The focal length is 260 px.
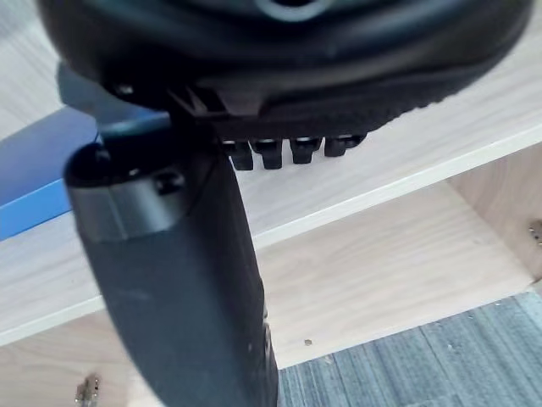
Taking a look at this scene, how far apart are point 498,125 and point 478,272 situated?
1.359 feet

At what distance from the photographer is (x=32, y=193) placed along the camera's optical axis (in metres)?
0.226

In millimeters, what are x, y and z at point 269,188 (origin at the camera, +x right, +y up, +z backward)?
(-5, 14, -200)

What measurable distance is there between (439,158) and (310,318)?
42.6 centimetres

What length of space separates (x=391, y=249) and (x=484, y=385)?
0.263 meters

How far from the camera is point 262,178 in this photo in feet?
0.686

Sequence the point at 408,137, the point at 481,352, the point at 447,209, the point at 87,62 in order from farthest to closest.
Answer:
the point at 447,209 > the point at 481,352 > the point at 408,137 > the point at 87,62

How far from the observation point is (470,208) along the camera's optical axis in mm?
521

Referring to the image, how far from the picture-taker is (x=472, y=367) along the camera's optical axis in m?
0.439

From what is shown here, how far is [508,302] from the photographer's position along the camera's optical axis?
1.559 ft

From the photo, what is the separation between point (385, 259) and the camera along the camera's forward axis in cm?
52.5

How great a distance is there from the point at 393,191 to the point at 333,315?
0.396 meters

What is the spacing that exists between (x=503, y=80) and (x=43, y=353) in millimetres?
691

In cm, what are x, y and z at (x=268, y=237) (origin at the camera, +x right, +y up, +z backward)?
(-0.6, -2.1, -17.5)

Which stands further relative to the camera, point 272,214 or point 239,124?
point 272,214

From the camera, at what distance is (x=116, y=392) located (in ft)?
1.672

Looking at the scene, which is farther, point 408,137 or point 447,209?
point 447,209

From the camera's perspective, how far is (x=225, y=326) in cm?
5.8

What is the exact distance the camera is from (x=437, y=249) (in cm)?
50.5

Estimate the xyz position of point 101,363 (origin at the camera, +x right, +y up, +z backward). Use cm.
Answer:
(-34.7, -30.9, -50.0)

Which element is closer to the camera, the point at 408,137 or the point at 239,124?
the point at 239,124

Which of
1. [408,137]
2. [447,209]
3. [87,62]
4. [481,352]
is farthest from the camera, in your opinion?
[447,209]

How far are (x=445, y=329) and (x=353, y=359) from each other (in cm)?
18.4
